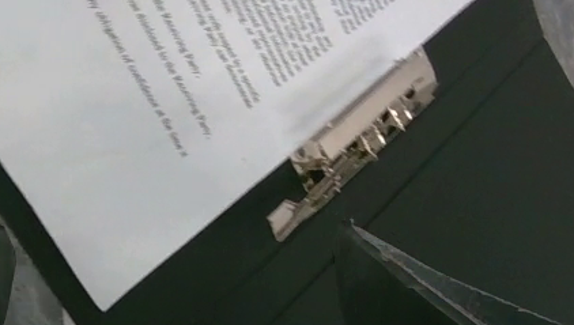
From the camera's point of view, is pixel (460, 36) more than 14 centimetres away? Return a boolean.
True
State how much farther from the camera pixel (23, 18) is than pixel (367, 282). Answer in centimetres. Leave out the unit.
4.2
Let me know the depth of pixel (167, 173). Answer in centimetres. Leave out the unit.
20.0
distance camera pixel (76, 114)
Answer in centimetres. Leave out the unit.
18.0
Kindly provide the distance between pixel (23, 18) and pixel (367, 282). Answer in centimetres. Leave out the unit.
12.7
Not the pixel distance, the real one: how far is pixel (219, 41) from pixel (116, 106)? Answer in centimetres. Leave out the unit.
5.0
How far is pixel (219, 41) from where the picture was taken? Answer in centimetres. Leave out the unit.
21.8
